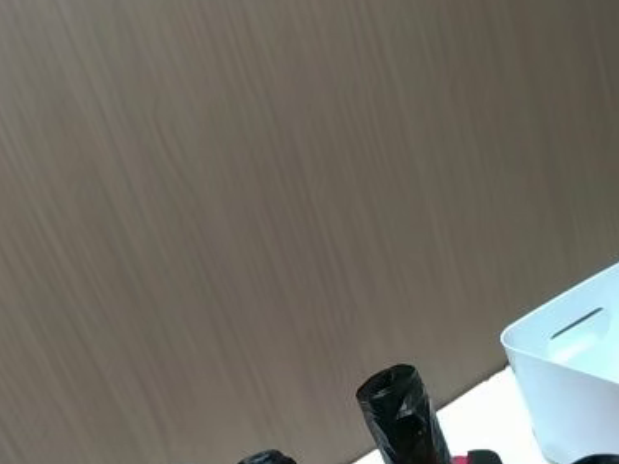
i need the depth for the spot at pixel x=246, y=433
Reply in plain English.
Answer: I'd estimate 57.5 centimeters.
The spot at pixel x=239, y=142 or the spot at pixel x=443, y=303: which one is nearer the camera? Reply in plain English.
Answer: The spot at pixel x=239, y=142, by the look of it.
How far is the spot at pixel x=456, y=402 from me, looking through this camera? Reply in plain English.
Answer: Depth: 67.4 centimeters.
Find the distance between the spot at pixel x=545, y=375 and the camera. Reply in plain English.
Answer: 48.0 centimeters, roughly.
